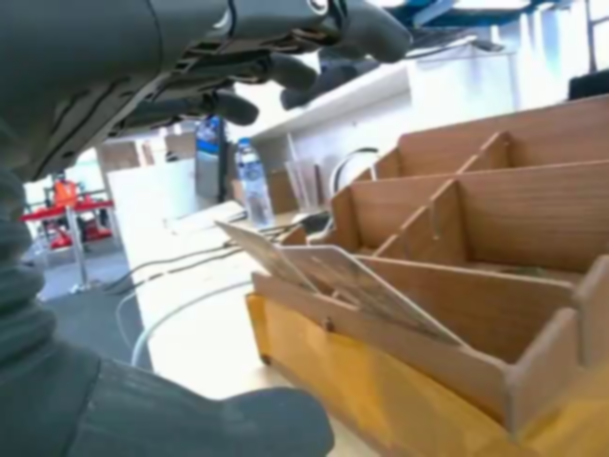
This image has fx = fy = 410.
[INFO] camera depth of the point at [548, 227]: 203 mm
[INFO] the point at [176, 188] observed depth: 1539 mm
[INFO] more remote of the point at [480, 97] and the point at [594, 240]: the point at [480, 97]
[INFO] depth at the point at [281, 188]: 1130 mm
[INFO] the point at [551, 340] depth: 115 mm
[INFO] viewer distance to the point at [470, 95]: 563 mm
